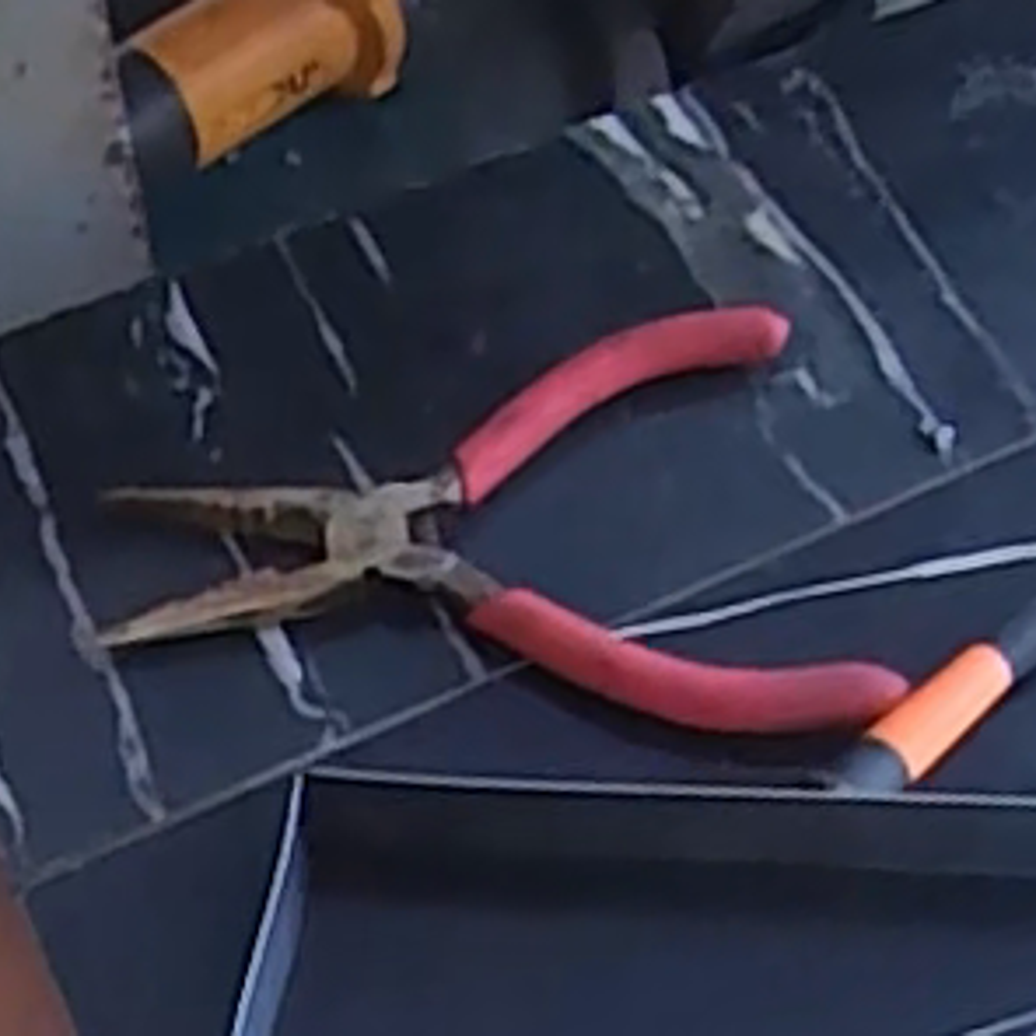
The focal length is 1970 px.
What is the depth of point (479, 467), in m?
0.382
